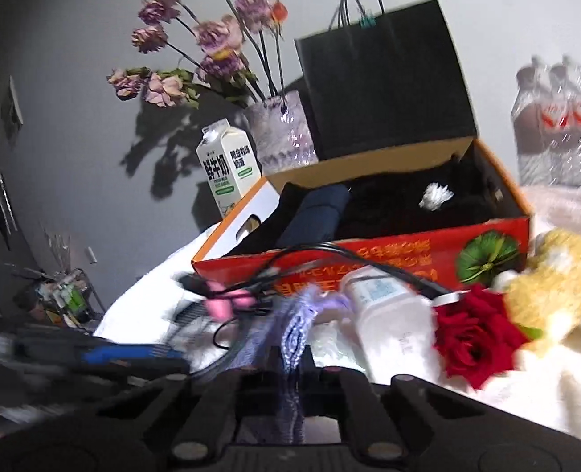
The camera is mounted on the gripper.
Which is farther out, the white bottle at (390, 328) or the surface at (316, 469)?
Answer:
The white bottle at (390, 328) sits farther back.
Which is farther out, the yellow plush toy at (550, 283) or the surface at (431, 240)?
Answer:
The surface at (431, 240) sits farther back.
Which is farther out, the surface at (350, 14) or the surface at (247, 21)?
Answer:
The surface at (350, 14) sits farther back.
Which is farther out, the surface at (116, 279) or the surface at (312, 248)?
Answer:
The surface at (116, 279) sits farther back.
